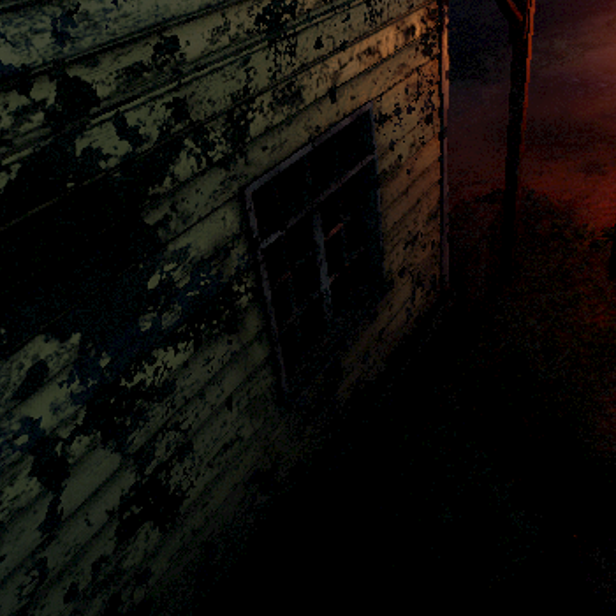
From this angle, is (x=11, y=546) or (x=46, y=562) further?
(x=46, y=562)

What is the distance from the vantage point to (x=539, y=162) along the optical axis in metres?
10.5

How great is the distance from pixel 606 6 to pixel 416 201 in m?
19.2

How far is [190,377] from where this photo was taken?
2862 mm

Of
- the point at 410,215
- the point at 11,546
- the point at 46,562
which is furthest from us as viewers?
the point at 410,215

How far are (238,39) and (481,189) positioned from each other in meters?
8.05

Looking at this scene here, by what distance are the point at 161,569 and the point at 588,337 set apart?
212 inches

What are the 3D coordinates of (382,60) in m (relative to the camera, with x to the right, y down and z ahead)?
(0.48, -1.68, 3.79)

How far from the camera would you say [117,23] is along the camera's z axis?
196 centimetres

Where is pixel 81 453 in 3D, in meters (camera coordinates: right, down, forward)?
(-0.98, 0.62, 2.34)

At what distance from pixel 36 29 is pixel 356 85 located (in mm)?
2274

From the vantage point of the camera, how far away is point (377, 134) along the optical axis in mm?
3971

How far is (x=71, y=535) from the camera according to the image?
2425mm

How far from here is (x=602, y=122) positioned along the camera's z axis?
38.0 feet

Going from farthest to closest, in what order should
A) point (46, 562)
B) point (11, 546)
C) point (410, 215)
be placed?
1. point (410, 215)
2. point (46, 562)
3. point (11, 546)

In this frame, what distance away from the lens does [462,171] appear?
10565 millimetres

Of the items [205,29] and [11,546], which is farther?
[205,29]

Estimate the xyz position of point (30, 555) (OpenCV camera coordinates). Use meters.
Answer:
(-1.15, 1.02, 2.27)

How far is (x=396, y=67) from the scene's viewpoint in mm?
3967

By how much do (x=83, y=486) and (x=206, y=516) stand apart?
1039mm

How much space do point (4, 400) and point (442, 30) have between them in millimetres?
4101

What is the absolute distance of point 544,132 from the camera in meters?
11.5
